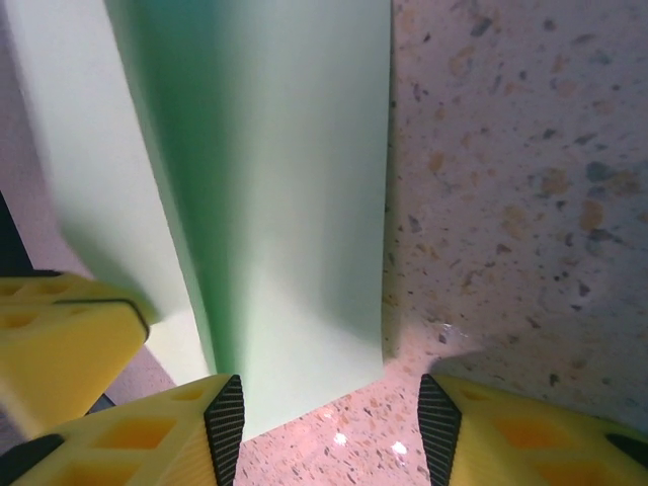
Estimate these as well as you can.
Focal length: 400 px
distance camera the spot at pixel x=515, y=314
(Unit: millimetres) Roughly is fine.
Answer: 72 mm
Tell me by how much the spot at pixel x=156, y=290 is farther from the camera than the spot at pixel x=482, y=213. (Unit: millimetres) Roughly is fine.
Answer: 52 mm
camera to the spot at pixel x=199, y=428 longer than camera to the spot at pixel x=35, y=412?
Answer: no
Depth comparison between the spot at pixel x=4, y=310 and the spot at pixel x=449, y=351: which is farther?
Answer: the spot at pixel x=4, y=310
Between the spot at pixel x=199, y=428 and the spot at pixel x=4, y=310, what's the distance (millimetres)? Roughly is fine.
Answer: 81 mm
